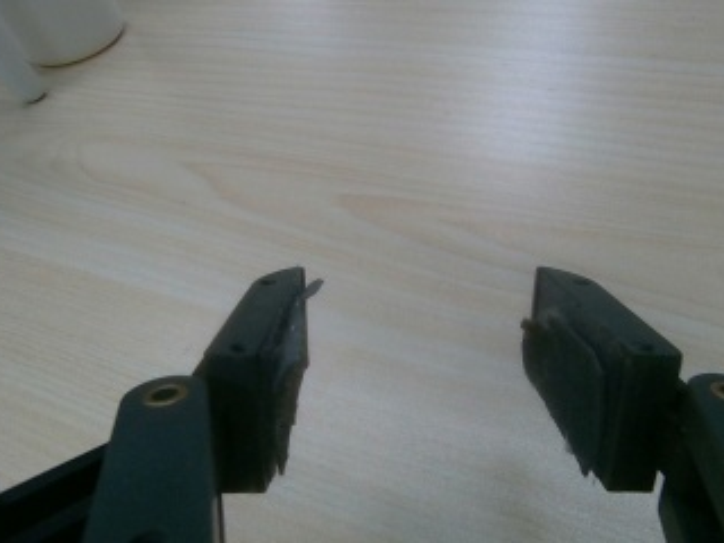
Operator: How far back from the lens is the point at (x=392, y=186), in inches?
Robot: 8.3 inches
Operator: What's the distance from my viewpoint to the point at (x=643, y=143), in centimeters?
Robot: 20.0 centimeters
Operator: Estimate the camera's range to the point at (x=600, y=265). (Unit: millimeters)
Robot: 169 millimeters
